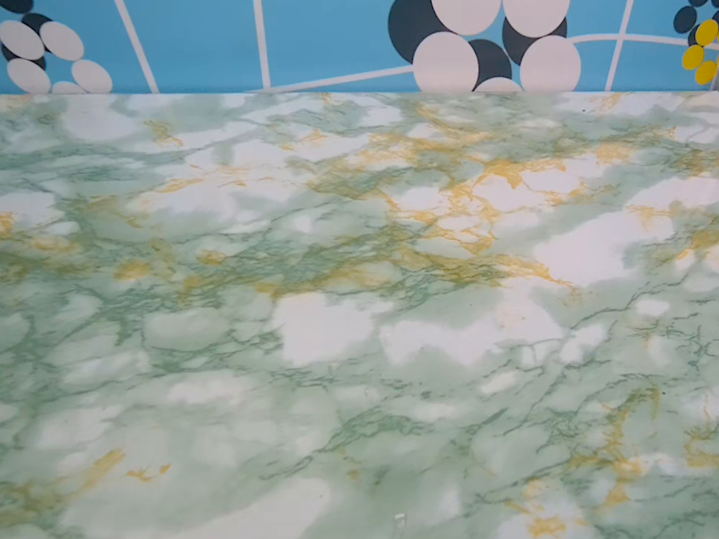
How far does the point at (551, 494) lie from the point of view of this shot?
Roughly 0.163 m
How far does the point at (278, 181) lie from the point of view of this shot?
Roughly 0.322 m
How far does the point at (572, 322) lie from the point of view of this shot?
Roughly 0.214 m
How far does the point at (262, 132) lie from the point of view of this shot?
Roughly 0.363 m
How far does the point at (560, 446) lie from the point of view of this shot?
Roughly 0.174 m
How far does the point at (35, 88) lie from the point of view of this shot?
Roughly 0.473 m
